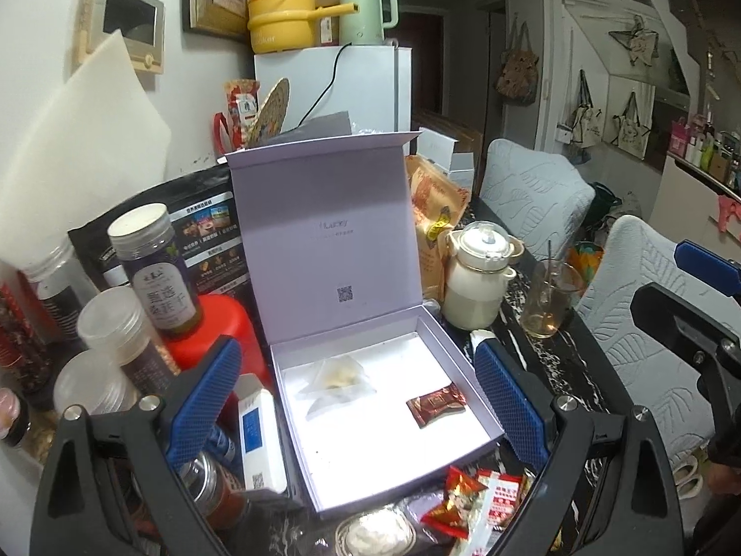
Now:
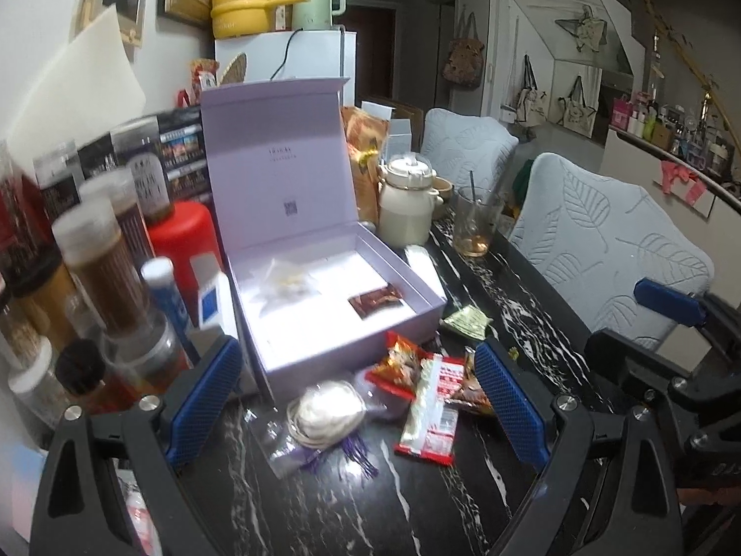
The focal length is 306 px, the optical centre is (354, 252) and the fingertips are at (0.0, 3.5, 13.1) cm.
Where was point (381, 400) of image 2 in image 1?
[433, 535]
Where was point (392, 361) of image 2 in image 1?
[451, 506]
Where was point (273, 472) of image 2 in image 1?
out of view
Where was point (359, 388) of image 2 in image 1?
[412, 519]
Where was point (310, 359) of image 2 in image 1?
[365, 498]
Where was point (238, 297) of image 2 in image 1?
[283, 401]
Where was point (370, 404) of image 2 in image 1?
[420, 534]
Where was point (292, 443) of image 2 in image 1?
out of view
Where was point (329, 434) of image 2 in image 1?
out of view
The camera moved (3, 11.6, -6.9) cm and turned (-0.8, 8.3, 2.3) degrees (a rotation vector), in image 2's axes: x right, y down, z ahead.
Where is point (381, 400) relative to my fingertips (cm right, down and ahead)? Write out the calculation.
Same point in image 1: (433, 535)
Lens distortion: too large to triangulate
Depth by eye ≈ 27.1 cm
Right of the camera ≈ 2.6 cm
Down from the camera ≈ 14.4 cm
From the fingertips = (right, down, depth) − fingertips = (2.6, 14.4, 27.1) − (0.0, 3.5, 13.1) = (2.6, 10.9, 14.0) cm
Between the fingers? no
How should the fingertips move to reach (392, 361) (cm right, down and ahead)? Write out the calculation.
Same point in image 1: (451, 506)
Lens distortion: too large to triangulate
Depth by eye ≈ 27.4 cm
Right of the camera ≈ 3.6 cm
Down from the camera ≈ 10.3 cm
From the fingertips = (right, down, depth) − fingertips = (3.6, 10.3, 27.4) − (0.0, 3.5, 13.1) = (3.6, 6.8, 14.3) cm
Between the fingers? no
